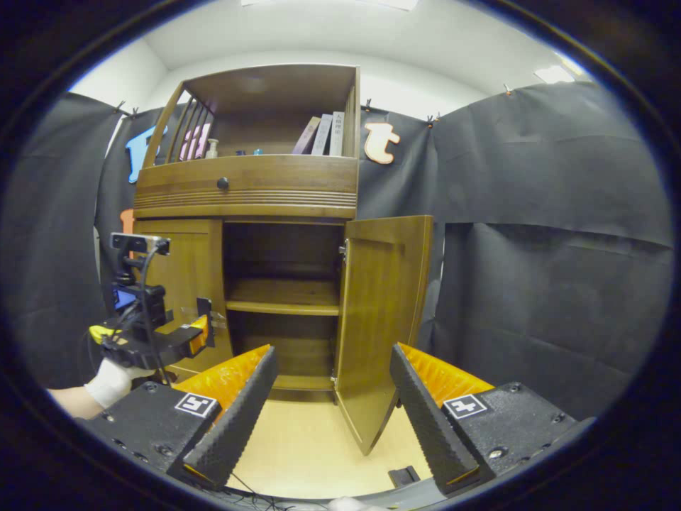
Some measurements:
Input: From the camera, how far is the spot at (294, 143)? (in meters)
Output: 0.801 meters
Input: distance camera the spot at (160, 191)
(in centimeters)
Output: 39.7 centimeters
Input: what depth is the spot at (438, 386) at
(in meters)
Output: 0.090 meters
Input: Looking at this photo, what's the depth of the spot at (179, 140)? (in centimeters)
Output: 52.5 centimeters
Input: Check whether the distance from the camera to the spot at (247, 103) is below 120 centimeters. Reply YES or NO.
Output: YES
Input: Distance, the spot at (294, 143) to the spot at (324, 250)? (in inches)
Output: 20.3 inches
